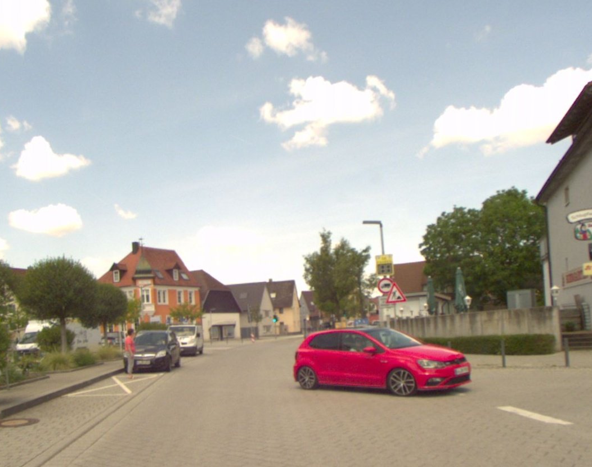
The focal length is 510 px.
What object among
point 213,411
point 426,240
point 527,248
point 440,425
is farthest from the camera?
point 426,240

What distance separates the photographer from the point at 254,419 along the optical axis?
855cm

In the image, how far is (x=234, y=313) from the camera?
73965mm

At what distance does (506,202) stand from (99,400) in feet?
195

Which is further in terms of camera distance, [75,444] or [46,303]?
[46,303]

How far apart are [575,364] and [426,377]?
757 centimetres

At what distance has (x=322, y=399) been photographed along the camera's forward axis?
10642 millimetres

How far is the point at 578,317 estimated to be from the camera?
71.5ft

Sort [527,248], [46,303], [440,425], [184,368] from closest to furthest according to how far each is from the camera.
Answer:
[440,425]
[46,303]
[184,368]
[527,248]

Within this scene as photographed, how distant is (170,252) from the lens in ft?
233

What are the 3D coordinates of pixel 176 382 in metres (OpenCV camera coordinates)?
(-3.83, 4.69, 15.28)

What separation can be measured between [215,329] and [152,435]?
64388mm

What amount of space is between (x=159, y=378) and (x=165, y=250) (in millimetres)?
55677

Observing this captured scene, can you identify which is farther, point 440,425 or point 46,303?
point 46,303

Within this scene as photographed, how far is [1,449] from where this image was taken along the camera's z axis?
6.57m

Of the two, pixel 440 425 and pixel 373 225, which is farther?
pixel 373 225

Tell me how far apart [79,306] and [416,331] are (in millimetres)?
17934

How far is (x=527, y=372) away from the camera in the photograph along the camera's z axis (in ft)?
45.2

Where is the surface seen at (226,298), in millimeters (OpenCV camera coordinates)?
(-10625, 9564, 73775)

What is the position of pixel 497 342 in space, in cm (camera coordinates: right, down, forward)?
(721, 408, 1925)

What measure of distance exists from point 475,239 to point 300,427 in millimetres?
55870

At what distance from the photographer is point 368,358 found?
10372mm

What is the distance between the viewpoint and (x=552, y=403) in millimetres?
9192
